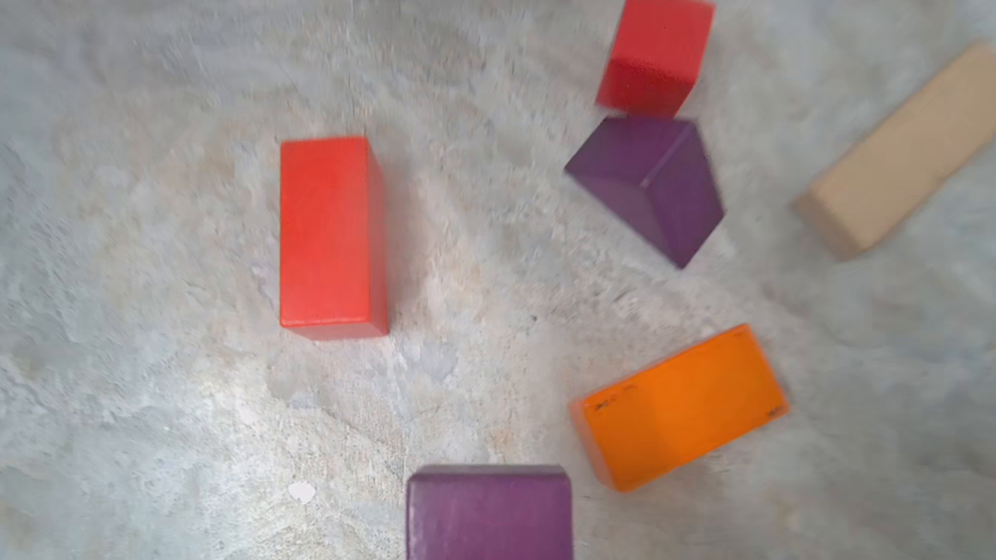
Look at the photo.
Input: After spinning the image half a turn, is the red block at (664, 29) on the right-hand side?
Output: No
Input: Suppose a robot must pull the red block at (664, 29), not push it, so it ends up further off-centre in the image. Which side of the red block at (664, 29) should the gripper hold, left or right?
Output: Right
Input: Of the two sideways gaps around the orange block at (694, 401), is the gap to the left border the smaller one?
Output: No
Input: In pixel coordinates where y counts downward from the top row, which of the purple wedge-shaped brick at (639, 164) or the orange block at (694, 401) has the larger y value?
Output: The orange block
